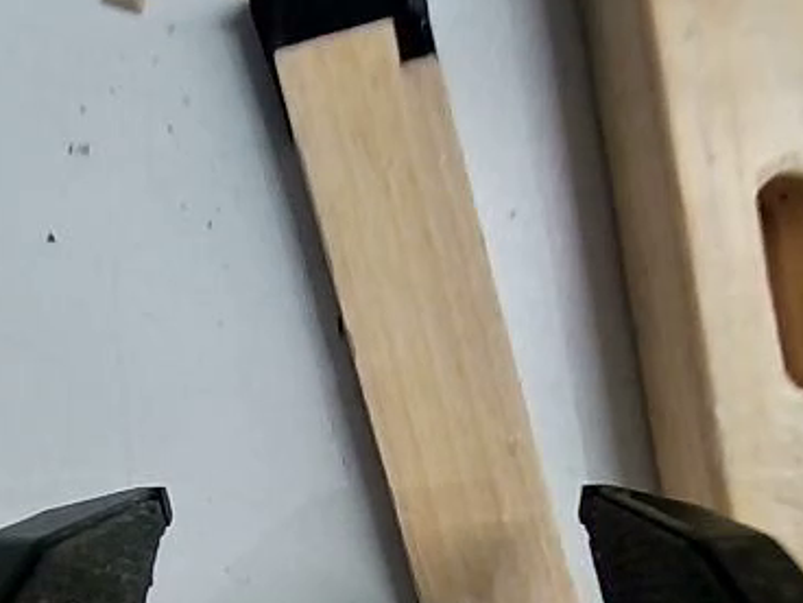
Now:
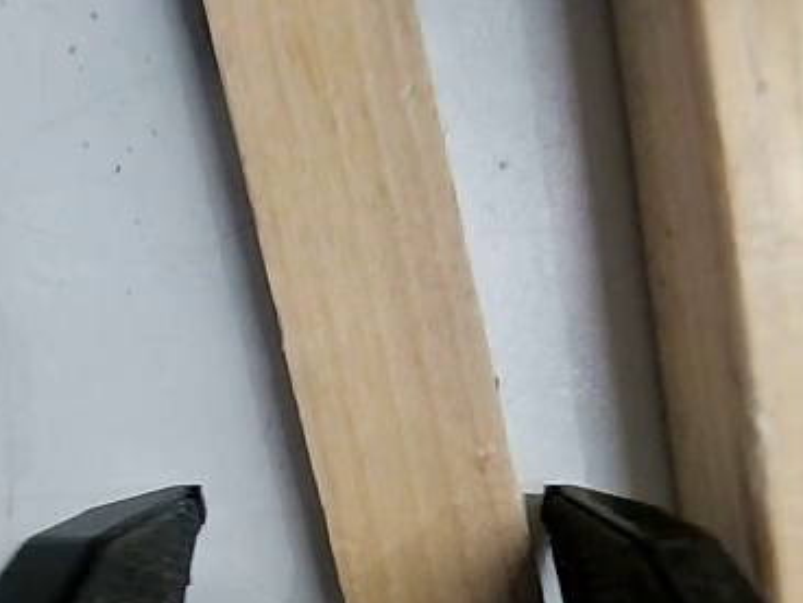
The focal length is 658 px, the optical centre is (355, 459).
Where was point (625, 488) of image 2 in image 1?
[616, 467]
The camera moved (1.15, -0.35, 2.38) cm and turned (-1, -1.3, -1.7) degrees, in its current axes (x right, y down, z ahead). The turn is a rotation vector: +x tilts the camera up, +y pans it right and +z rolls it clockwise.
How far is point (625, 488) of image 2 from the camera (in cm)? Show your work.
Match in image 1: (616, 467)
Lens distortion: small
Without the rotation = (616, 467) rotated by (1, 1.3, 1.7) degrees = (633, 464)
Parallax in y = 464 - 488 = -24 px
Pixels from centre = 464 - 459 = 5 px
Depth = (focal length × move down - pixels from centre × move ahead) / parallax = (658 × (-0.35) - 5 × 2.38) / (-24) = (-230.3 - 11.9) / (-24) = -242.2 / (-24) = 10.1 cm
